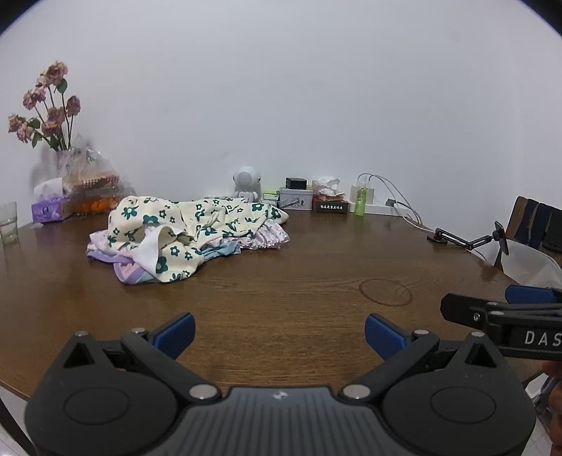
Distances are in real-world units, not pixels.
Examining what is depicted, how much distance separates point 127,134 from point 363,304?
913 millimetres

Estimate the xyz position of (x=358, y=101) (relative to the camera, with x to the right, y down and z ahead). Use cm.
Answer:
(26.6, -51.0, 76.0)

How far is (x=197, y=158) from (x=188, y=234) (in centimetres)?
49.9

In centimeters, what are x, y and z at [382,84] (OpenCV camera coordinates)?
(35.7, -58.8, 73.4)

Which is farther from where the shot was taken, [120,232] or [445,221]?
[445,221]

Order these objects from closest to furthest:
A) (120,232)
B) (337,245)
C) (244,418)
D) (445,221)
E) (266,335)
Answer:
(244,418) → (266,335) → (120,232) → (337,245) → (445,221)

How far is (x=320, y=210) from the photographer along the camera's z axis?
0.798m

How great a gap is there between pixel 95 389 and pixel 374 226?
0.701 m

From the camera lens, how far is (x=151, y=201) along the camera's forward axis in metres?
0.398

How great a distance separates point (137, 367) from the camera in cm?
7.5

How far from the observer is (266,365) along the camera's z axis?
8.35 inches

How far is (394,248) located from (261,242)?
271 mm

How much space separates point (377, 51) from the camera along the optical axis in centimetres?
68.5

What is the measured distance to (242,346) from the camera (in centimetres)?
23.4

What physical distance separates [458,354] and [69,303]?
38.1 cm

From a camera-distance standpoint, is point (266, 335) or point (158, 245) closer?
point (266, 335)

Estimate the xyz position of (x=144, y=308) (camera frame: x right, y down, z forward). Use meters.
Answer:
(-0.160, 0.068, 0.270)

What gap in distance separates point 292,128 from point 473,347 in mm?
842

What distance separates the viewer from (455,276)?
38.0cm

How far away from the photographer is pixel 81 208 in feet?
2.173

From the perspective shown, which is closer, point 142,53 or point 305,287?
point 305,287

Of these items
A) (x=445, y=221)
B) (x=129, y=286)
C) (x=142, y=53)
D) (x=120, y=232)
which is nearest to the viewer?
(x=129, y=286)

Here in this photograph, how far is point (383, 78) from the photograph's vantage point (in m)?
0.727
